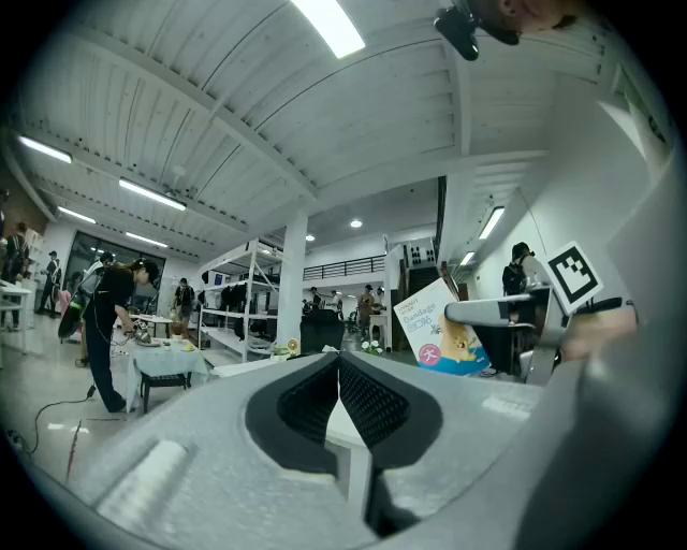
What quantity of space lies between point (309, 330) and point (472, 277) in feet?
19.300

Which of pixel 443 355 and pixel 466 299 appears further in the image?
pixel 466 299

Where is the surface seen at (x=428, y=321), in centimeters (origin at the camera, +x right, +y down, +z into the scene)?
(12.4, 6.8, 20.4)

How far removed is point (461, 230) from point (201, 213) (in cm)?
549.4

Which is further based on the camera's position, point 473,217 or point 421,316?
point 473,217

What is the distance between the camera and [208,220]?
2.905m

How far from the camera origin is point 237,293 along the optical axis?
1879 mm

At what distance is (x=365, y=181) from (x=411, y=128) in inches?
33.83

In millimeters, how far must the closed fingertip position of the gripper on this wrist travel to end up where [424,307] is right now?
153

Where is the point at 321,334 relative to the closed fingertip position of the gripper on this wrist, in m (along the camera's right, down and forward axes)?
(-0.211, 0.646, 1.641)

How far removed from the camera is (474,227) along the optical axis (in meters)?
3.058

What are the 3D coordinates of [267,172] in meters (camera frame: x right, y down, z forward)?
(-1.001, -1.400, 1.954)

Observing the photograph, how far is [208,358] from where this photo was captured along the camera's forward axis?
2.464 metres

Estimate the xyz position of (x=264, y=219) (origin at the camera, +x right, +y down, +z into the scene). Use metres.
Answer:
(-1.475, -1.041, 2.954)

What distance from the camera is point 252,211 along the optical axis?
109.36 inches

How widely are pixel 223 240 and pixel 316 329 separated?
376.1cm

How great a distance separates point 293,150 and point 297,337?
237.4 centimetres

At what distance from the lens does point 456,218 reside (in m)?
2.804

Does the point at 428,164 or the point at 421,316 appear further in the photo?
the point at 428,164

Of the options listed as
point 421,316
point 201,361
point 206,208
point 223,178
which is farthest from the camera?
point 206,208

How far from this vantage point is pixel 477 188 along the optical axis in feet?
6.466

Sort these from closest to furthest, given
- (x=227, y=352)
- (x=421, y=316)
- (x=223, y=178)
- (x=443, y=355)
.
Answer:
(x=443, y=355) < (x=421, y=316) < (x=223, y=178) < (x=227, y=352)

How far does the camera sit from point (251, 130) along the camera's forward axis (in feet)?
4.222

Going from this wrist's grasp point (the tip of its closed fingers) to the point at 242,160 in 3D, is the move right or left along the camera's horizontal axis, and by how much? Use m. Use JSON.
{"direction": "left", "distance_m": 1.288}

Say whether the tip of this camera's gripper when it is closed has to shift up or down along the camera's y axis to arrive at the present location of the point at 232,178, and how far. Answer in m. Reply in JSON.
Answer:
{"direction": "up", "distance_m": 1.452}

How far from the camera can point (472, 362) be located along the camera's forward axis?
15.5 cm

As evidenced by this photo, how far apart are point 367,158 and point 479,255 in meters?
4.823
